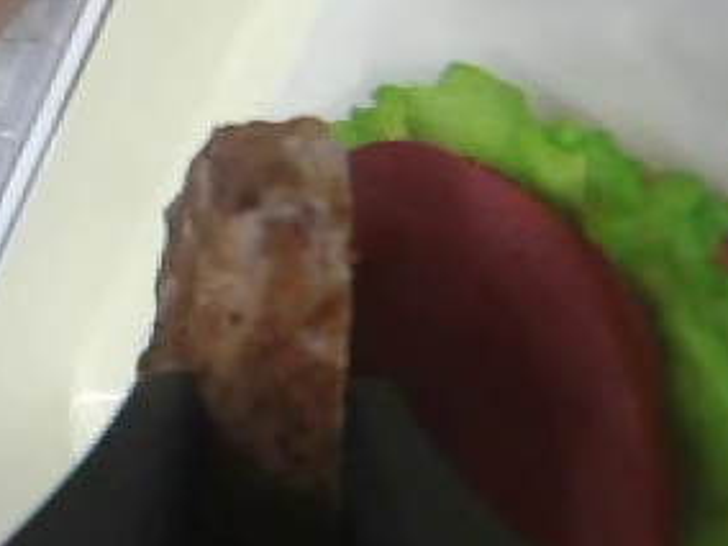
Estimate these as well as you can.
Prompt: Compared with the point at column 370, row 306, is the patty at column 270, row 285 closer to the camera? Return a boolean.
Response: True

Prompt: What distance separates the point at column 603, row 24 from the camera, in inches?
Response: 6.9 inches

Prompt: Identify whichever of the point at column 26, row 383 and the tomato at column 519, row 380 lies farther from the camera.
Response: The point at column 26, row 383

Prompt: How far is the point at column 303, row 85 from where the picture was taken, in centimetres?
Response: 22.4 centimetres

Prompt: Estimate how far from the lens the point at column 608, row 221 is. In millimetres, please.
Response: 143 millimetres

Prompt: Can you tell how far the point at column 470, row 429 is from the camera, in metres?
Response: 0.149 metres

